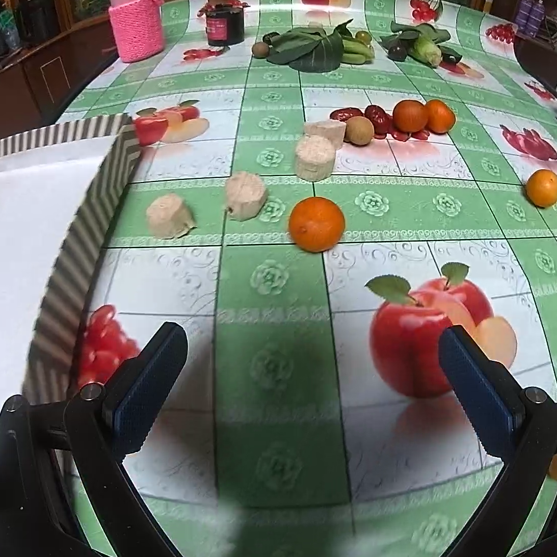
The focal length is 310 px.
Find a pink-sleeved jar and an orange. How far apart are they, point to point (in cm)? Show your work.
Pink-sleeved jar: at (135, 8), depth: about 29.4 cm
Orange: at (316, 224), depth: about 16.7 cm
Offset across the image: about 40.8 cm
Depth offset = 29.4 - 16.7 = 12.7 cm
Total distance = sqrt(offset across the image^2 + depth offset^2) = sqrt(40.8^2 + 12.7^2) = 42.7 cm
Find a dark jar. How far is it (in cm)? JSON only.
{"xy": [225, 20], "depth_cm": 35.4}
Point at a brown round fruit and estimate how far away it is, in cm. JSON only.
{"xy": [359, 134], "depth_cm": 23.4}
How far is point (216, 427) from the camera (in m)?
0.122
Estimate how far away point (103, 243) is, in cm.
17.6
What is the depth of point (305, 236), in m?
0.170
